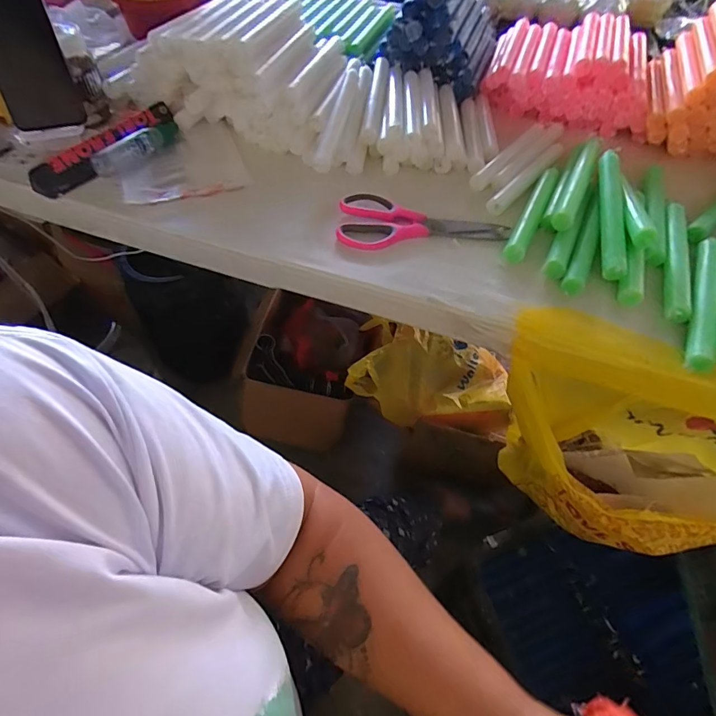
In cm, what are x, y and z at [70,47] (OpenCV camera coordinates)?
(-39.3, -42.4, 59.2)

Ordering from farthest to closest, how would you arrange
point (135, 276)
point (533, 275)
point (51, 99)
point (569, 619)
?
point (135, 276) → point (569, 619) → point (51, 99) → point (533, 275)

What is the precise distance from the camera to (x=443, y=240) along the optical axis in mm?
508

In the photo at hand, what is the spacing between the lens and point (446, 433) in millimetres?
843

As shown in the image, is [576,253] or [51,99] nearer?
[576,253]

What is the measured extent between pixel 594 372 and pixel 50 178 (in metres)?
0.66

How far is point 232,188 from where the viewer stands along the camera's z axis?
0.55 meters

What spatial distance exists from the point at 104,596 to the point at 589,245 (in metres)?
0.53

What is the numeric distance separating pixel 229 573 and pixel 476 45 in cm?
87.4

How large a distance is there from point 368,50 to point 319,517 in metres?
0.80

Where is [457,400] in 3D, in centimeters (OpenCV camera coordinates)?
(19.9, 8.5, 87.0)

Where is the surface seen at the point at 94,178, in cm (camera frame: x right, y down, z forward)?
(-33.1, -22.5, 54.4)

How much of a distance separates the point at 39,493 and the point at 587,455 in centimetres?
60.3

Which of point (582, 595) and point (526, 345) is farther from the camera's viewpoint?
point (582, 595)

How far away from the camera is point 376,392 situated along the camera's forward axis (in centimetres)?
83.5

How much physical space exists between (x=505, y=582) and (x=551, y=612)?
9.4 cm

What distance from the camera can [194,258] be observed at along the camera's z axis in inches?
19.91

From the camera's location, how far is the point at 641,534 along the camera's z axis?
47.2 centimetres

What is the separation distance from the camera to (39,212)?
0.54m

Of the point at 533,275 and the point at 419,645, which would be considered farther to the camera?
the point at 533,275

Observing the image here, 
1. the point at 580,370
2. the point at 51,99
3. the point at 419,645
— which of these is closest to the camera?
the point at 419,645

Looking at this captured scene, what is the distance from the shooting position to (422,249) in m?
0.50

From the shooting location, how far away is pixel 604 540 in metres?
0.53
